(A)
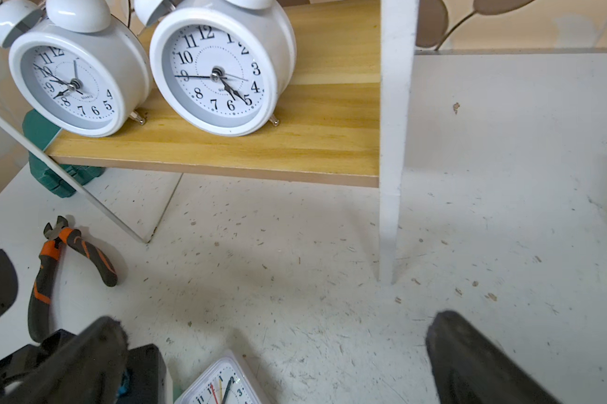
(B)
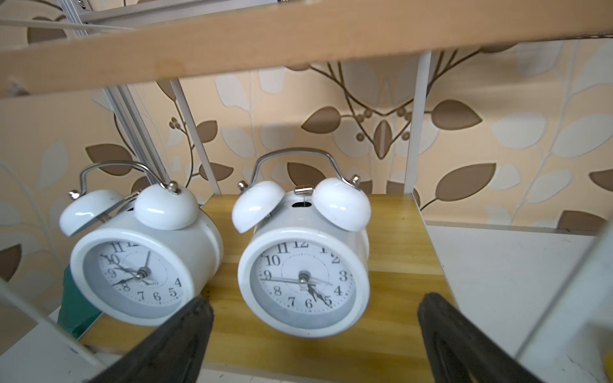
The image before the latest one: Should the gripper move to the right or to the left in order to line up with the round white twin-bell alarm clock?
left
